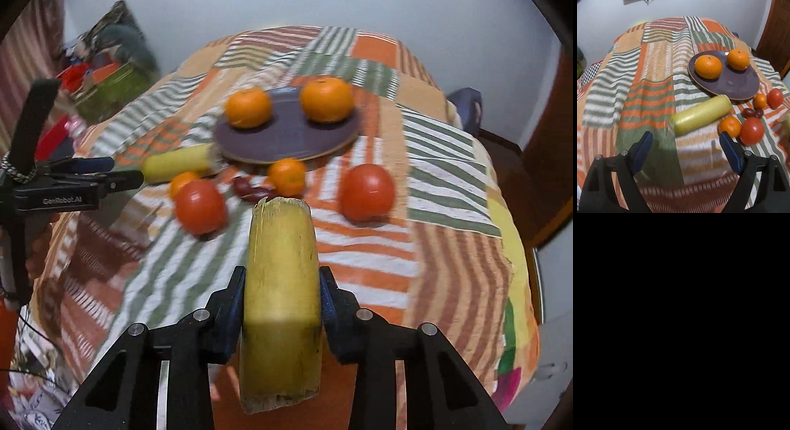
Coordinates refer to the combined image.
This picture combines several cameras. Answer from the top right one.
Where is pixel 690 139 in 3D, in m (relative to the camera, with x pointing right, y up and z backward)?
(0.011, -0.055, -0.161)

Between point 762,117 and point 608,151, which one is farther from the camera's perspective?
point 762,117

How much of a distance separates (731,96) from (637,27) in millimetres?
483

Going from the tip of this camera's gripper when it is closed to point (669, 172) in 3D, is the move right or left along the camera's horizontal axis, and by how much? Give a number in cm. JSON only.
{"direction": "left", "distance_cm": 2.5}

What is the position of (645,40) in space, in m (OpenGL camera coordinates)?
(-0.148, 0.253, -0.307)

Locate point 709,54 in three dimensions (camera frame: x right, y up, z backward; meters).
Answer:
(0.079, 0.163, -0.278)

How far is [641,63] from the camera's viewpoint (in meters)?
0.270

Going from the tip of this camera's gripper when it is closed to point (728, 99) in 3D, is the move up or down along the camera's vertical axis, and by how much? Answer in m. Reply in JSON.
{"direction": "up", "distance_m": 0.046}

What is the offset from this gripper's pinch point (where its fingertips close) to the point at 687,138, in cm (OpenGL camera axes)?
(0.3, -2.0, -3.1)

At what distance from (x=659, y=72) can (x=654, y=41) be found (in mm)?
175

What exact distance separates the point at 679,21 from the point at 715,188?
663 mm

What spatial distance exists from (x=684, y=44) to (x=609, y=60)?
27.4cm

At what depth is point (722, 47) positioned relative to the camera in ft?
1.102

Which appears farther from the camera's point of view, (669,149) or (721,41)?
(721,41)

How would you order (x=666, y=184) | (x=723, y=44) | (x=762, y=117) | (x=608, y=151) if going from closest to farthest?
(x=666, y=184)
(x=608, y=151)
(x=762, y=117)
(x=723, y=44)

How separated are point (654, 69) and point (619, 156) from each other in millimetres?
234

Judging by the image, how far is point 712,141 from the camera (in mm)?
155

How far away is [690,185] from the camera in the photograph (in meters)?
0.112

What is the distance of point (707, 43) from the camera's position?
0.328 m

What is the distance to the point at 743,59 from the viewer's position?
8.34 inches

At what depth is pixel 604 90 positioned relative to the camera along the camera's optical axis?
7.40 inches

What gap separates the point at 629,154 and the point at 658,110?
0.424 ft

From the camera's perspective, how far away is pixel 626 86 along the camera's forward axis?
21.1cm

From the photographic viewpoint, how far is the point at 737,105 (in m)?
0.197

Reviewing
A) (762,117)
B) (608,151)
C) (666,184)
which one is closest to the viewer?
(666,184)

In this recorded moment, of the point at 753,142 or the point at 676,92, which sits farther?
the point at 676,92

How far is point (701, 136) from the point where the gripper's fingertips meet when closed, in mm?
44
